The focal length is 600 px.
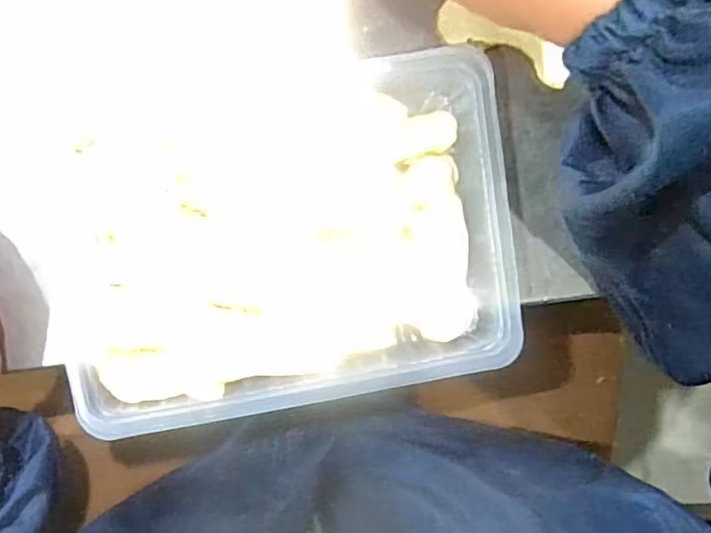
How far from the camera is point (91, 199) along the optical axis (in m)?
0.262

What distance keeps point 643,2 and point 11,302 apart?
10.91 inches

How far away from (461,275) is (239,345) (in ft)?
0.372

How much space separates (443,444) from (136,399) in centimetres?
14.7

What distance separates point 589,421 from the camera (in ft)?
1.397

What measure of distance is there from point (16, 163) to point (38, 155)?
0.012m

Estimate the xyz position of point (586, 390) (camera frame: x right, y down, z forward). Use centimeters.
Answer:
(15.8, 8.6, 42.3)

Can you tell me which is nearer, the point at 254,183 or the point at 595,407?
the point at 254,183

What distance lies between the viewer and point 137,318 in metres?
0.263

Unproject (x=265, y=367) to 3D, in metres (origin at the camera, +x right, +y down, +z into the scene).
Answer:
(-0.043, 0.048, 0.280)

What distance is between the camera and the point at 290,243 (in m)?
0.283

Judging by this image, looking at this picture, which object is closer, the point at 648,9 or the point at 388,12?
the point at 648,9

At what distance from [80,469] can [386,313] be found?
255 mm

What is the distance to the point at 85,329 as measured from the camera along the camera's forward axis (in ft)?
0.867

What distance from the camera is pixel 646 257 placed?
256 mm

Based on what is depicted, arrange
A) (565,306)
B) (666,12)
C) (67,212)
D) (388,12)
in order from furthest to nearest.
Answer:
(565,306)
(388,12)
(67,212)
(666,12)

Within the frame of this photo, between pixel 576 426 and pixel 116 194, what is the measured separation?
33.4 centimetres

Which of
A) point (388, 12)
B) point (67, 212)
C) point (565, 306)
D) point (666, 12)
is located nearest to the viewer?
point (666, 12)

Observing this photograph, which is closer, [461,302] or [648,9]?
[648,9]

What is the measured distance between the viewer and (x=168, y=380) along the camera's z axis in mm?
268

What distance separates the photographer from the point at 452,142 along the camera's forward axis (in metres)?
0.292

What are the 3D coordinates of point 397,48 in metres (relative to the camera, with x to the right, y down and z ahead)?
(0.019, -0.103, 0.301)

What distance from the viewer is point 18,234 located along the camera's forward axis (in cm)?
27.1
